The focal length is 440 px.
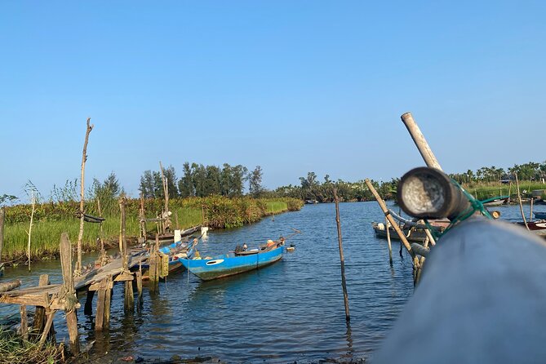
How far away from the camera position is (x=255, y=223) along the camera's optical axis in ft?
177

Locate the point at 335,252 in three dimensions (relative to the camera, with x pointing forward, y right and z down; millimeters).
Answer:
(26922, 3845, 4319)

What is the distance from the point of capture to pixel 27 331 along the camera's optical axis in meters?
9.64

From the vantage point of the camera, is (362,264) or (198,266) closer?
(198,266)

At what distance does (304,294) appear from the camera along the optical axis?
53.9 feet

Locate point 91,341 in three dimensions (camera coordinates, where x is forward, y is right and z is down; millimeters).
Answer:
(11375, -4705, 4125)

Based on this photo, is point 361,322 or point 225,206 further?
point 225,206

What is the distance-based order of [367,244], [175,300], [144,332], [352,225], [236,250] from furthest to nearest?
[352,225] > [367,244] > [236,250] > [175,300] > [144,332]

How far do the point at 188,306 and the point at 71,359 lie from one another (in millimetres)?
6032

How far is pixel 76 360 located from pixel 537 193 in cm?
5546

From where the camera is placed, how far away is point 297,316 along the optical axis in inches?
532

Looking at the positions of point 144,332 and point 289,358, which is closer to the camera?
point 289,358

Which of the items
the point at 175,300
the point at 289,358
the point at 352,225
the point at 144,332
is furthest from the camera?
the point at 352,225

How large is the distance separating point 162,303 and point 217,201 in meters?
33.5

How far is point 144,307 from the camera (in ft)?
50.3

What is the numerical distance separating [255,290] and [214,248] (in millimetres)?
13001

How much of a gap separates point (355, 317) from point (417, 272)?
2.62m

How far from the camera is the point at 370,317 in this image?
1304 cm

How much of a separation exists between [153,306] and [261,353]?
637cm

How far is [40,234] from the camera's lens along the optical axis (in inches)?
992

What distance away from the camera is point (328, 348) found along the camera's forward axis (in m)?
10.5

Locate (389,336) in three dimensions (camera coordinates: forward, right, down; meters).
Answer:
(1.17, 0.31, 0.41)

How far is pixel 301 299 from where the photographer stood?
1575 centimetres
